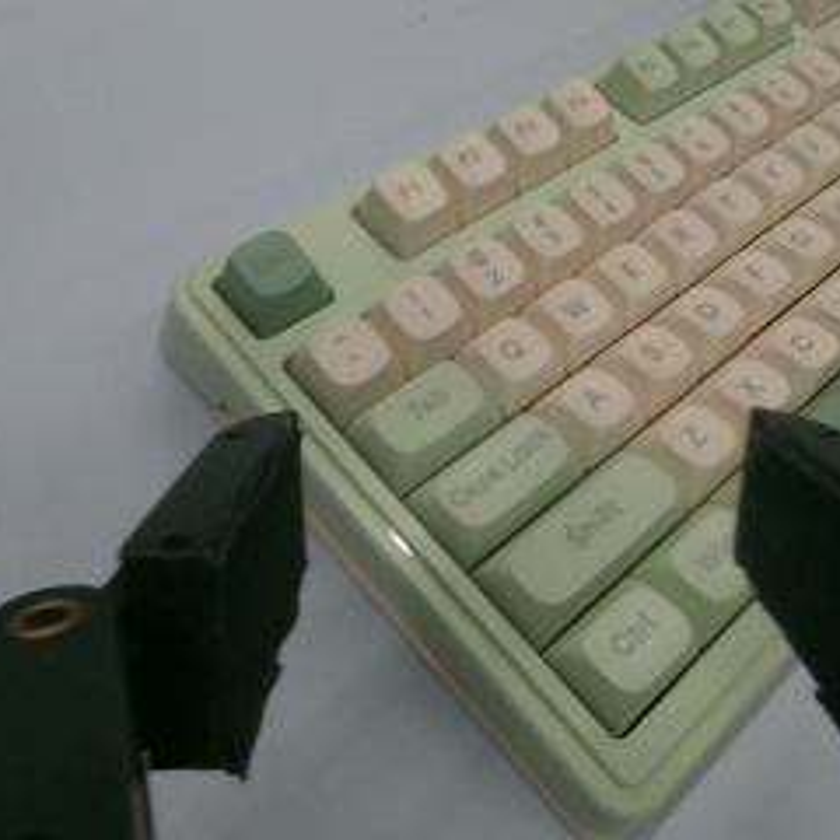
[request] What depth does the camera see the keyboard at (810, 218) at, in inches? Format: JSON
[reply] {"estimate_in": 7.4}
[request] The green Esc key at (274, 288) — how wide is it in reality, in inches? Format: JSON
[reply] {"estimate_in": 0.7}
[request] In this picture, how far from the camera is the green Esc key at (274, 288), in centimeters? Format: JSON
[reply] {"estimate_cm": 15.6}
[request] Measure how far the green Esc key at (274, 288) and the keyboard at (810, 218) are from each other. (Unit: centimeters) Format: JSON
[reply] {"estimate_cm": 13.3}
